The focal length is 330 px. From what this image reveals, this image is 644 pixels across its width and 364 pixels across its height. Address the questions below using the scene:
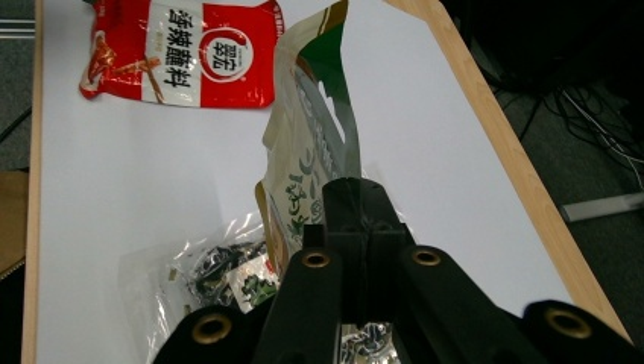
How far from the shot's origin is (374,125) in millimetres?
409

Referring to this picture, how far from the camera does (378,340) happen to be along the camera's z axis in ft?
0.958

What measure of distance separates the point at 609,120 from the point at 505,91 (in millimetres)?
611

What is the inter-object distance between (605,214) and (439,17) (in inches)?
52.15

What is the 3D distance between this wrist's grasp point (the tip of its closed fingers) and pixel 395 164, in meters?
0.292

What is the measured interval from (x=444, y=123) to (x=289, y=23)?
0.813 ft

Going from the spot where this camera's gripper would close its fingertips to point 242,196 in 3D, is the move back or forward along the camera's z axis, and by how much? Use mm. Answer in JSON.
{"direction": "forward", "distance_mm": 218}

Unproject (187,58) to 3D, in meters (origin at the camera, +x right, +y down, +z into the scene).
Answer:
(-0.154, -0.142, 0.377)

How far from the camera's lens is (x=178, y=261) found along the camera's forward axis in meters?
0.289

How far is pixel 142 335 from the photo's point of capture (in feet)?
0.864

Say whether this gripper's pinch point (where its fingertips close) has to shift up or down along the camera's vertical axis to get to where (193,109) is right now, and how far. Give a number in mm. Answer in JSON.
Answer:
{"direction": "up", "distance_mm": 85}

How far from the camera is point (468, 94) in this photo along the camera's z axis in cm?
48.4

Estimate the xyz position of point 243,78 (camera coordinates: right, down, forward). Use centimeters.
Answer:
(-9.1, -12.1, 38.4)

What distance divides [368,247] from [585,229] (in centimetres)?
164.3

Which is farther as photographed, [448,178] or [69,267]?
[448,178]

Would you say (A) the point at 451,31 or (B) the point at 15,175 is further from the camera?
(A) the point at 451,31

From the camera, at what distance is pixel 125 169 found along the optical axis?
31.4cm

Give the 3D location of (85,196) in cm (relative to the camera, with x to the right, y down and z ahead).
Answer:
(-21.3, 1.3, 29.6)

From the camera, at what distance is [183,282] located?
0.275 m

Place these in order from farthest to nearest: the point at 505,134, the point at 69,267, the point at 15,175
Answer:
1. the point at 505,134
2. the point at 15,175
3. the point at 69,267

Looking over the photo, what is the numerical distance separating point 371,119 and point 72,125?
31.9cm

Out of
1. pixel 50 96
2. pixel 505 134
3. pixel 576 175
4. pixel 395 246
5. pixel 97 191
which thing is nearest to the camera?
pixel 395 246

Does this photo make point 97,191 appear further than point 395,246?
Yes

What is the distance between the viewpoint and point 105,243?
0.284 metres

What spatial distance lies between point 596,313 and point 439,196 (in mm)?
240

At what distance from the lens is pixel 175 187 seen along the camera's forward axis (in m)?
0.318

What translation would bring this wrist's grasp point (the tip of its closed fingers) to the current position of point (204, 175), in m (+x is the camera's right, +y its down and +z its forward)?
(-0.126, -0.014, 0.218)
